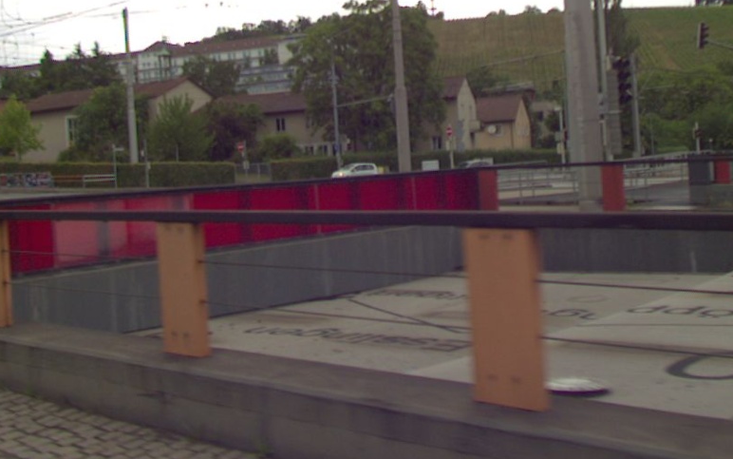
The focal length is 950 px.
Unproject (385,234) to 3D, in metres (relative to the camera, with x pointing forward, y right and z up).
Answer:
(12.81, 0.26, -0.05)

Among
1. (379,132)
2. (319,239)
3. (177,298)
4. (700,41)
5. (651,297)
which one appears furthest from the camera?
(379,132)

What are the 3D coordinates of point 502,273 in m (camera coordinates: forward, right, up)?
(12.73, 1.82, -0.55)

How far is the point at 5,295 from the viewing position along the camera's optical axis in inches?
341

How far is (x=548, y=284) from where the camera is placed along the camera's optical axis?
11123mm

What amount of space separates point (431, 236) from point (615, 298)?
4361mm

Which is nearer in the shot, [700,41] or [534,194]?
[534,194]

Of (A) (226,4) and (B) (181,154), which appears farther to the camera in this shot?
(B) (181,154)

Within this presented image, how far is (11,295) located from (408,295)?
440cm

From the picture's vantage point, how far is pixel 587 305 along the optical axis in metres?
9.14

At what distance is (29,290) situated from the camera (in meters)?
8.86

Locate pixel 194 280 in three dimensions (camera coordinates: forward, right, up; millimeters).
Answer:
(10337, -1868, -536)

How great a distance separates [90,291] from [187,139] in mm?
62498

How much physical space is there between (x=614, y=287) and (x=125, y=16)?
61.3 m

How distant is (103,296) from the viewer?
9.45 metres

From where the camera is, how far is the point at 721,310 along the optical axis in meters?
8.06

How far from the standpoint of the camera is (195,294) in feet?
34.0

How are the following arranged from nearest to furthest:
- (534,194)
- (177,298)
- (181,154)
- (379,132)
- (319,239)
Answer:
(534,194) < (177,298) < (319,239) < (181,154) < (379,132)

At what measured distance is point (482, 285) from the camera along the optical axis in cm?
1146

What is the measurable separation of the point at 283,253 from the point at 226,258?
97 centimetres

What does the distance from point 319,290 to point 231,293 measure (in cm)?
146

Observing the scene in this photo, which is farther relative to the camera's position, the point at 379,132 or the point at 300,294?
the point at 379,132

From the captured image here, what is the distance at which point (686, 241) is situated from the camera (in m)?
12.3
